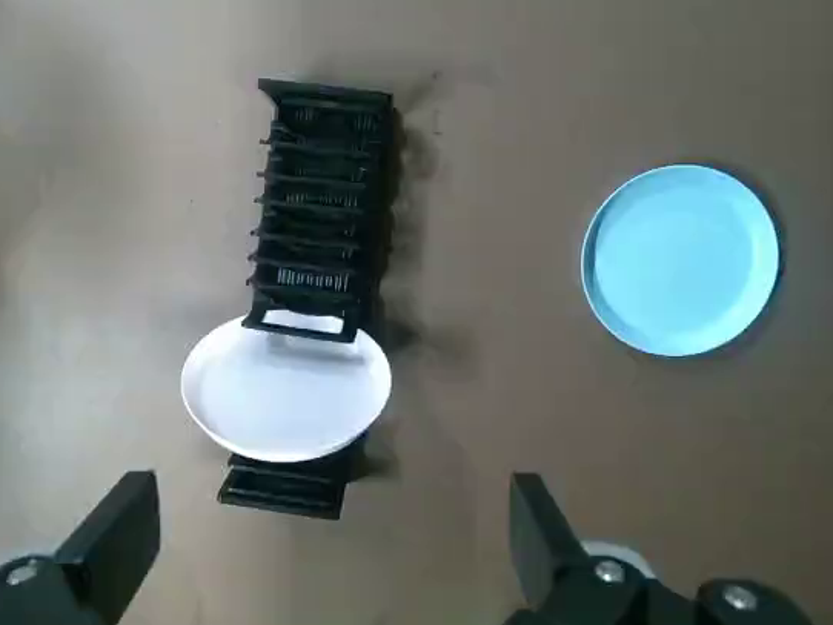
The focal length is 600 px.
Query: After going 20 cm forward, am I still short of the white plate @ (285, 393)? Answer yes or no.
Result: Yes.
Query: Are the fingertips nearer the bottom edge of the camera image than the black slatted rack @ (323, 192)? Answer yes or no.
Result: Yes.
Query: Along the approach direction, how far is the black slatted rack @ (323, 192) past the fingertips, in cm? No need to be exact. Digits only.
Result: 42
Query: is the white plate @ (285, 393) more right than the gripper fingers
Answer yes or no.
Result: No.
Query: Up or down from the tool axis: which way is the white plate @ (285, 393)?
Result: down
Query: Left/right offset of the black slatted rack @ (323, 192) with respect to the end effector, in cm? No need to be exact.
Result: left 4
